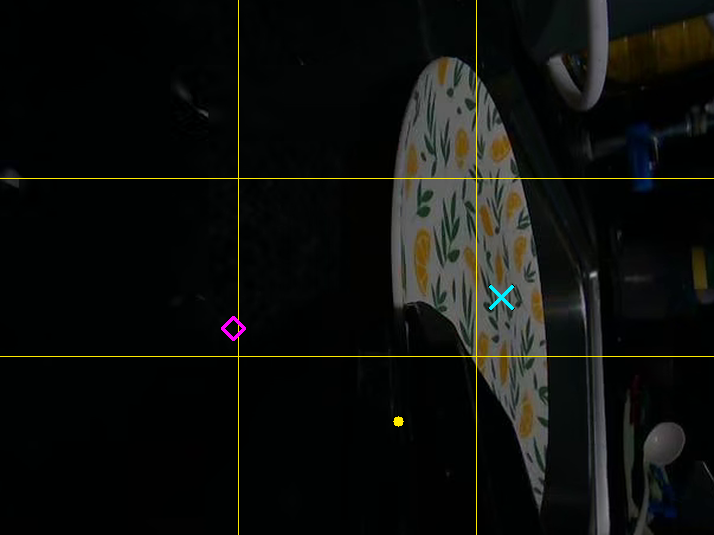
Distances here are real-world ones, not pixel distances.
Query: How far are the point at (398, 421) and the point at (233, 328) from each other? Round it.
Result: 3 centimetres.
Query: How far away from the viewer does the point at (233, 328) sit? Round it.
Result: 8 centimetres.
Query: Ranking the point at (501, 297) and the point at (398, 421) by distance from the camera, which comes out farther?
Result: The point at (501, 297).
